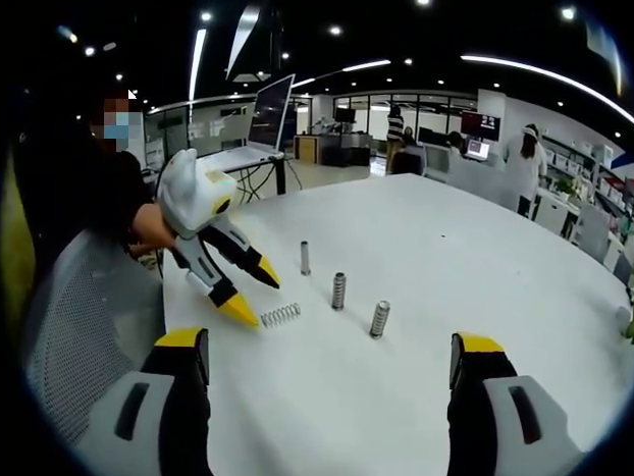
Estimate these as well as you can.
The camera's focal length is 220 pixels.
Estimate, in the real 3D scene, the distance from the spot at pixel <463, 106> to the spot at pixel <218, 390>. Roughly is fine. Say it as you would aloud.
six hundred fifty-four centimetres

Quick one: the spot at pixel <446, 312> nearer the lens than the spot at pixel <274, 240>?
yes

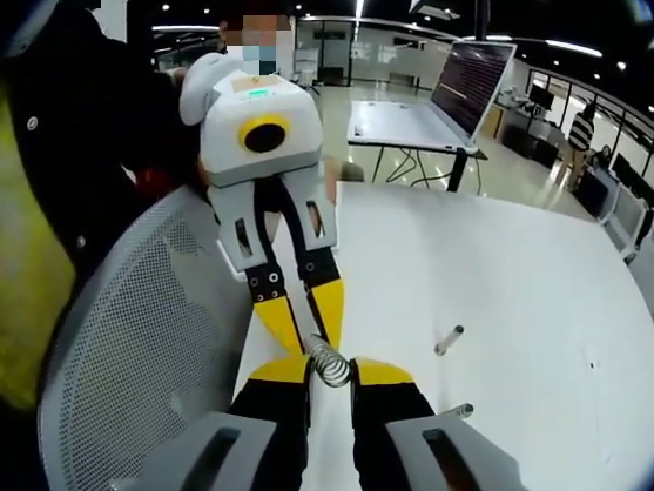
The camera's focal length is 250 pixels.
Estimate, in the real 3D scene, the distance from the spot at pixel <377, 261> to the spot at pixel <456, 134>. Roughly is fine. Say it as you would aloud.
thirty-four centimetres

Quick one: the spot at pixel <377, 261> nearer the lens than the spot at pixel <395, 349>?
no

